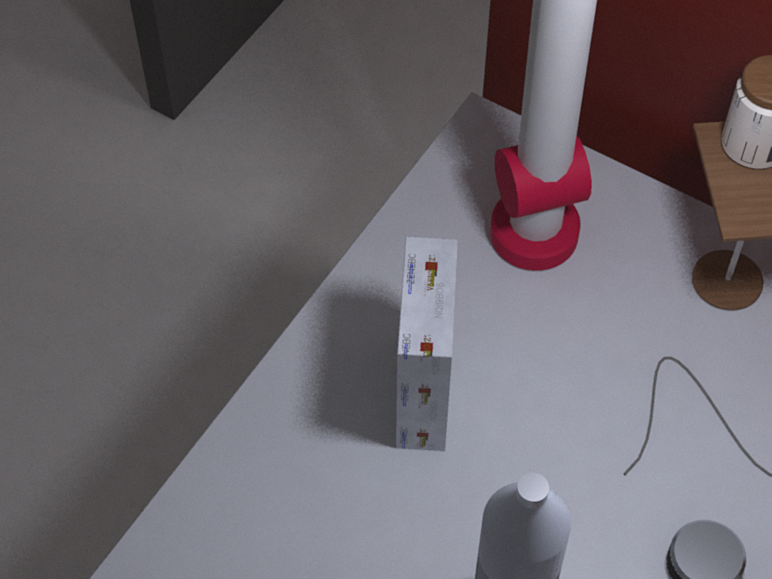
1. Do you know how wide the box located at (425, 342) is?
0.2 ft
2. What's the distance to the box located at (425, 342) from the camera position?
5.4 ft
